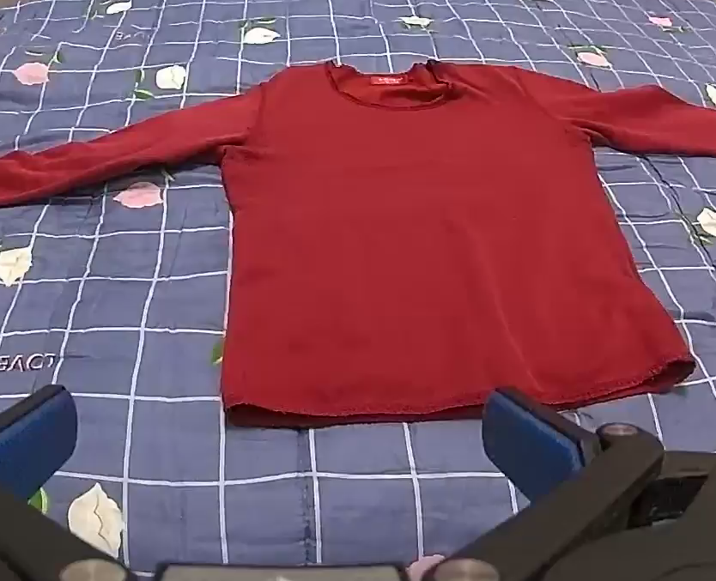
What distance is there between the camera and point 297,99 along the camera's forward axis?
29.45 inches

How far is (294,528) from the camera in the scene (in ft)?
1.351

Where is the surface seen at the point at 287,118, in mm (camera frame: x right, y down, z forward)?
(-81, -200, 721)

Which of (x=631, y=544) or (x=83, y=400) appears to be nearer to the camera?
(x=631, y=544)

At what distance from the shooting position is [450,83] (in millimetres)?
775

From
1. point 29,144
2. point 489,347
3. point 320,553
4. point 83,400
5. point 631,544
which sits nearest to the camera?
point 631,544

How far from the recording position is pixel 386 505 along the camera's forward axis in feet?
1.382

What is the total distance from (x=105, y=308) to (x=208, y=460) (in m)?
0.177

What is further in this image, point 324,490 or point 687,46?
point 687,46

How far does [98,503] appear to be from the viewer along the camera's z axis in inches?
15.92

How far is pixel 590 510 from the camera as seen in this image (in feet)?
0.239

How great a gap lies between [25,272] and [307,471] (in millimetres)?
336

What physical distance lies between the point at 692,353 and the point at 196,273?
1.479 ft

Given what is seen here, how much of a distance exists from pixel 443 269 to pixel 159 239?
268 mm

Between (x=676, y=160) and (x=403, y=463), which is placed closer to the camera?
(x=403, y=463)

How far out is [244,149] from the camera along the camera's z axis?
2.197 feet

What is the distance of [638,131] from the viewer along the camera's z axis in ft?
2.368

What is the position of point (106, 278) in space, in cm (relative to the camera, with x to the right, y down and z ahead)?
(-22.8, -0.9, 55.0)

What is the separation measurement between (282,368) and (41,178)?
1.233ft

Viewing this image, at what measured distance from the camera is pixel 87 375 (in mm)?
469

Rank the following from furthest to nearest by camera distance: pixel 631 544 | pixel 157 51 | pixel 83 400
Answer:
pixel 157 51 > pixel 83 400 > pixel 631 544

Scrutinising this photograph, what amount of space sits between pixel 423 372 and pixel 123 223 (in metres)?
0.335

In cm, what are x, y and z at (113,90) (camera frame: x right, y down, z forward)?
(-32.0, -26.3, 76.7)
